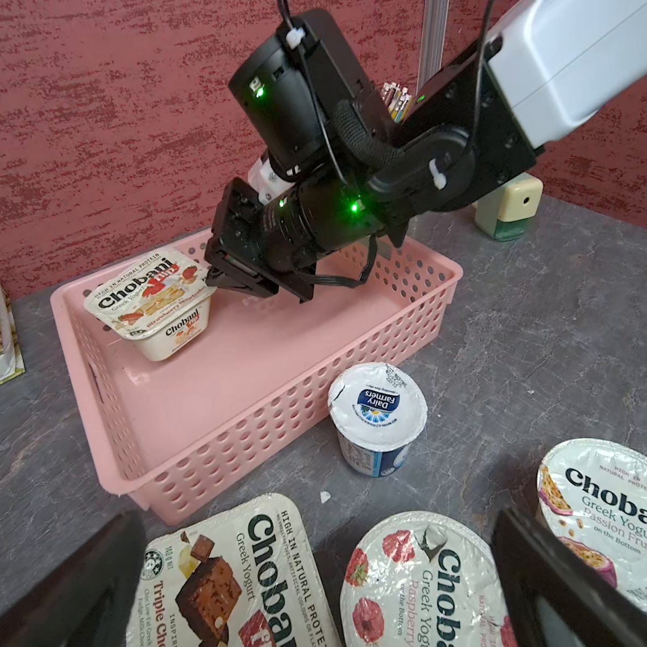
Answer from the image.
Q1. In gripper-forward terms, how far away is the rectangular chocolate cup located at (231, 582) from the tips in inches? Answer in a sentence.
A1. Depth-wise, along the approach, the rectangular chocolate cup located at (231, 582) lies in front of the fingers by 2.6in.

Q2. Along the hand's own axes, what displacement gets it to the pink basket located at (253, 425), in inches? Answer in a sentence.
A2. The hand-frame displacement from the fingertips to the pink basket located at (253, 425) is 2.0in left, 4.3in down and 6.2in forward.

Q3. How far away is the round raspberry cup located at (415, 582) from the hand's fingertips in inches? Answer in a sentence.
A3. The distance separating the round raspberry cup located at (415, 582) from the fingertips is 6.1in.

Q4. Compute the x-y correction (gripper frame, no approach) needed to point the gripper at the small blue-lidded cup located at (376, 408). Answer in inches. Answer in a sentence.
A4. To line the gripper up with the small blue-lidded cup located at (376, 408) in its own frame, it should move 1.7in right and 3.7in down.

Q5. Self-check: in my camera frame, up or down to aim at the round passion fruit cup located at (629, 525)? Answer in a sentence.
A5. To be aimed dead at the round passion fruit cup located at (629, 525), I should move in my camera view down.

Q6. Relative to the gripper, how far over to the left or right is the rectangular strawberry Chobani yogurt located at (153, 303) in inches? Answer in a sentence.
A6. The left/right displacement of the rectangular strawberry Chobani yogurt located at (153, 303) relative to the tool tip is 6.7in left.

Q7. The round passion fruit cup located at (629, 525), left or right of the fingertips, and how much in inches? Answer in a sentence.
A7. To be in line with the round passion fruit cup located at (629, 525), the fingertips should slide 7.3in right.

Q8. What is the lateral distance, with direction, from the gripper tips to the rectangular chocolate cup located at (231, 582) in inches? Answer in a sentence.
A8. The side-to-side move that centers the gripper on the rectangular chocolate cup located at (231, 582) is 2.1in left.

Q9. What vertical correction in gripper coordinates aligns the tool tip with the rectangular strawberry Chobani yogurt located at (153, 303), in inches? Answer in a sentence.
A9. For the arm to point straight at the rectangular strawberry Chobani yogurt located at (153, 303), its up/down shift in the gripper frame is 2.6in down.

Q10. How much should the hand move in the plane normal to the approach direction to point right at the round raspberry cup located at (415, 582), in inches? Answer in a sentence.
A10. Aligning the claw with the round raspberry cup located at (415, 582) in gripper coordinates takes 2.2in right and 5.2in down.

